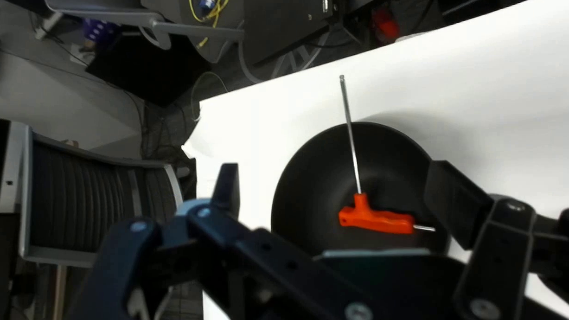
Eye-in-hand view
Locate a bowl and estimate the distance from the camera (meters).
(x=315, y=181), 0.4 meters

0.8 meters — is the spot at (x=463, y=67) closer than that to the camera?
yes

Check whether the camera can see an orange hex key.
yes

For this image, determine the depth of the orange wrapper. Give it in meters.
No orange wrapper in view, so I can't say.

